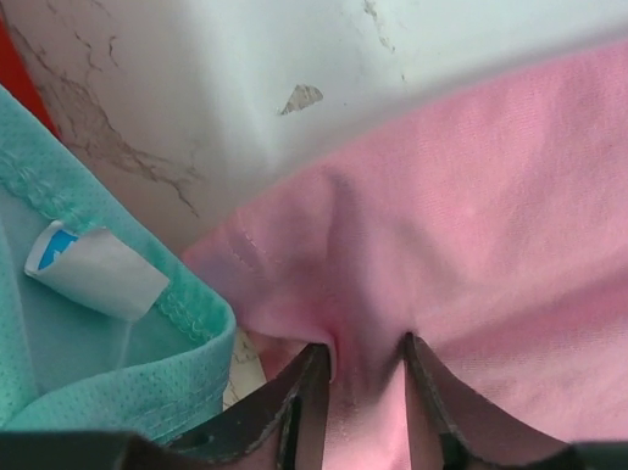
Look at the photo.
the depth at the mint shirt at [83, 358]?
92mm.

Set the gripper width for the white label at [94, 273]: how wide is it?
15mm.

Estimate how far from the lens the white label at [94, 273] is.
95mm.

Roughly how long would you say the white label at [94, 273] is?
27mm.

